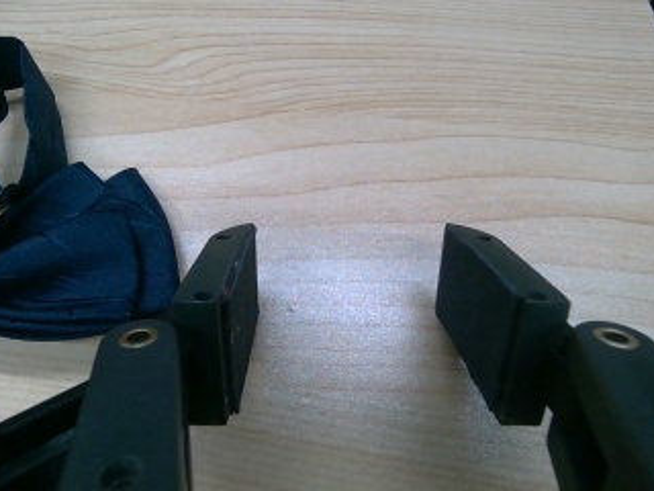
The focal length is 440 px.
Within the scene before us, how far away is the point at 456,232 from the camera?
0.094 meters

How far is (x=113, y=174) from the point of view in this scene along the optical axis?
0.129 meters

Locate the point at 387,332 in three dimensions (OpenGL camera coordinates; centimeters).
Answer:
(1.5, -2.1, -10.9)

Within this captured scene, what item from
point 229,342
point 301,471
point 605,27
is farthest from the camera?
point 605,27

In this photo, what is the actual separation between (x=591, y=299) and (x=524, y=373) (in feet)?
0.186

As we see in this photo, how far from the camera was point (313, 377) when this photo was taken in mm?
103

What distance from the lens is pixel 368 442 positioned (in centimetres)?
9.7

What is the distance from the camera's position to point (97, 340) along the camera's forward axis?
4.10 inches

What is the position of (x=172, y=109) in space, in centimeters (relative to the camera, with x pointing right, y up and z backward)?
(-5.0, 4.4, -14.3)

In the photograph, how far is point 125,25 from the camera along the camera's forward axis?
163 millimetres

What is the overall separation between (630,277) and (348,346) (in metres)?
0.078

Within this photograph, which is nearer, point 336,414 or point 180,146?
point 336,414

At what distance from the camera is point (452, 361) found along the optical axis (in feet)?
0.350

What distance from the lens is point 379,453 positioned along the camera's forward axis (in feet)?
0.315

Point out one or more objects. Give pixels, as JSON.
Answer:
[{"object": "bow tie", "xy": [33, 254]}]

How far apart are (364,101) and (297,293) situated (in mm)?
72

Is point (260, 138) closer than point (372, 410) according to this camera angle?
No

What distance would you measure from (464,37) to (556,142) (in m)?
0.055
